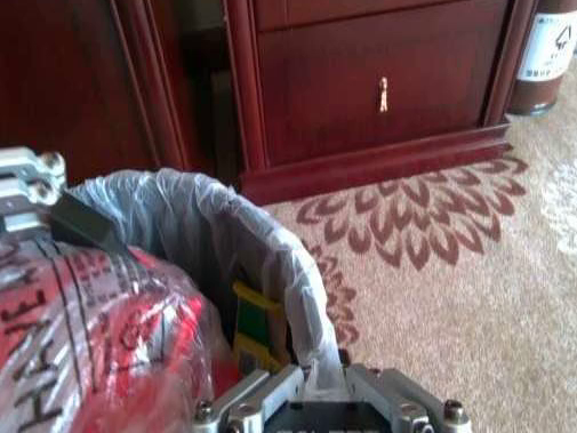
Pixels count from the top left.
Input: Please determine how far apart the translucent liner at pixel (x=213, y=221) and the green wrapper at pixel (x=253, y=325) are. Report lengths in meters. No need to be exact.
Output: 0.06 m.
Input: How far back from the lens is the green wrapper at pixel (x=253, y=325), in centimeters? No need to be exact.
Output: 22 cm.
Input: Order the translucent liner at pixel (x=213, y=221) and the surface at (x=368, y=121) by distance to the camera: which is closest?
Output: The translucent liner at pixel (x=213, y=221).
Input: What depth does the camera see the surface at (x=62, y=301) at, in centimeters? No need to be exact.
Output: 17 cm.
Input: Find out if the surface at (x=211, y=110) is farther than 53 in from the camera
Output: No.
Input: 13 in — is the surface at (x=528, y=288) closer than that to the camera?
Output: No.
